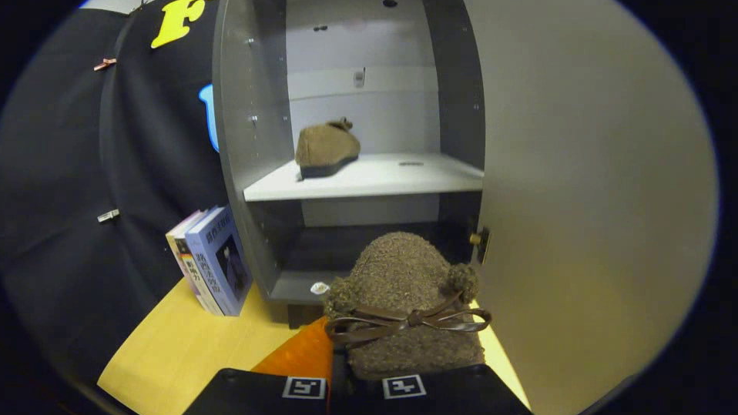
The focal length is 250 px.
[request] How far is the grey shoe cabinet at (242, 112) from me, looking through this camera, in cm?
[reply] 29.6
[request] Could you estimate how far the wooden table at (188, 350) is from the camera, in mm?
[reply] 330
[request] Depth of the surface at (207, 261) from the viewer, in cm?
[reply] 39.3
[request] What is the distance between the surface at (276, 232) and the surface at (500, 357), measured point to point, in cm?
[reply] 46.8
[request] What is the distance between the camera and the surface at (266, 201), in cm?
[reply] 39.3
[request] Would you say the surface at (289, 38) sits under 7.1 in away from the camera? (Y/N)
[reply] N
